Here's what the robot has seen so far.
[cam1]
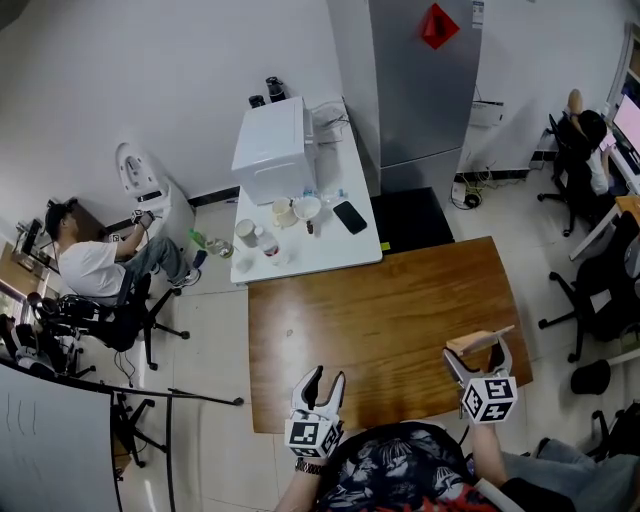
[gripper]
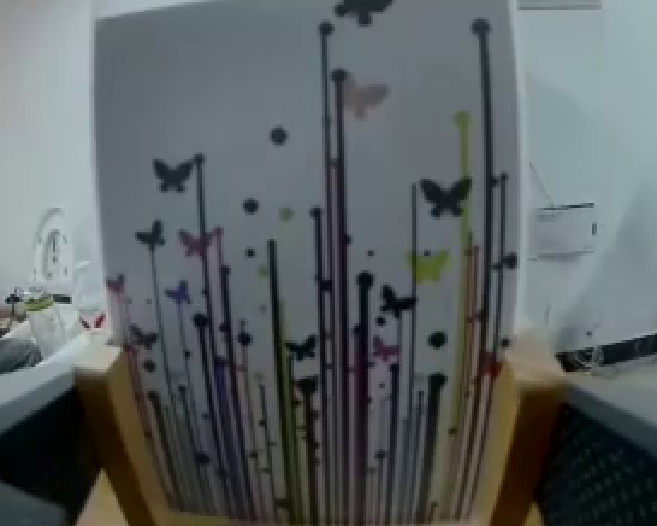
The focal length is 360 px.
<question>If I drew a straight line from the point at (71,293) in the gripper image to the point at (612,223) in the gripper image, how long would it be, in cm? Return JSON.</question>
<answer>{"answer_cm": 272.1}</answer>
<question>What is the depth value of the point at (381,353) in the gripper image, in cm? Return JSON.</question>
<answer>{"answer_cm": 7.7}</answer>
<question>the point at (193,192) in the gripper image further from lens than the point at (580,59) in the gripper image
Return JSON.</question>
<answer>{"answer": false}</answer>
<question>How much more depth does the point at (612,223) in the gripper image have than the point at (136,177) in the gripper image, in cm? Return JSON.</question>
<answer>{"answer_cm": 127.2}</answer>
